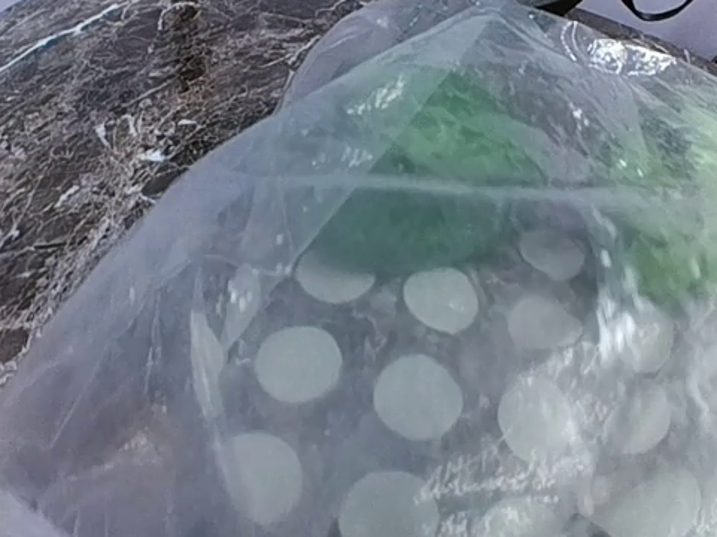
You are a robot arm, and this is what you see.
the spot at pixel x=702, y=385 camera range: 15 cm
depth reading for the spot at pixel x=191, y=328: 16 cm
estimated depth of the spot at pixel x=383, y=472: 13 cm
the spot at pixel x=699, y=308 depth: 17 cm
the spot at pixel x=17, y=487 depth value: 12 cm
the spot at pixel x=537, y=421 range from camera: 15 cm
